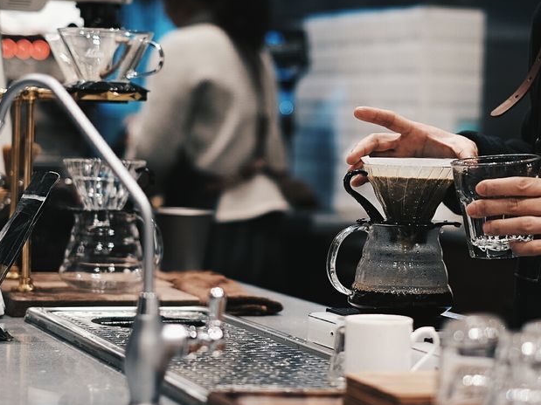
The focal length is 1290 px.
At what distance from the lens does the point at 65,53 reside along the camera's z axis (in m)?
2.40

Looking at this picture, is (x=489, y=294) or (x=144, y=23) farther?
(x=144, y=23)

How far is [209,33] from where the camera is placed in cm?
412

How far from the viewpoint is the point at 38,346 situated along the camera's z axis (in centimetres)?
203

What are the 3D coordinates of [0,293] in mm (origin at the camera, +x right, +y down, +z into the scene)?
(-490, 166, 2370)

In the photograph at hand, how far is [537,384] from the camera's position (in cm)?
109

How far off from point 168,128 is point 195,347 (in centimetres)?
240

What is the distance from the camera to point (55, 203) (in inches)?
114

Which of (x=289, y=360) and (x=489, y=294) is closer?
(x=289, y=360)

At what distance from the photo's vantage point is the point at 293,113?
5.68 m

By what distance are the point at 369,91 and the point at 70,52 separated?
2990mm

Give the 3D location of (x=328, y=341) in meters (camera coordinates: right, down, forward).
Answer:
(0.09, 0.21, 1.95)

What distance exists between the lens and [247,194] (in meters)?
4.20

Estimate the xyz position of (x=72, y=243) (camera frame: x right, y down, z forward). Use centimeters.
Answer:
(-38, 8, 250)

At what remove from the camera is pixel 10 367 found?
183cm

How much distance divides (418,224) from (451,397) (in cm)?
75

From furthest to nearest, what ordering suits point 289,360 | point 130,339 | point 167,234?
point 167,234, point 289,360, point 130,339

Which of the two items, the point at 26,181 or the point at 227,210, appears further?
the point at 227,210

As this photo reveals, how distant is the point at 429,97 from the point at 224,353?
3.24m

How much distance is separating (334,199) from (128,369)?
407 centimetres

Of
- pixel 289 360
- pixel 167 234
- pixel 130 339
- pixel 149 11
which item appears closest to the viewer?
pixel 130 339

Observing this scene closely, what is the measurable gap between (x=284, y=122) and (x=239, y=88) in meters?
1.49

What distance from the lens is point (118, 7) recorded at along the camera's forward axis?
9.35ft
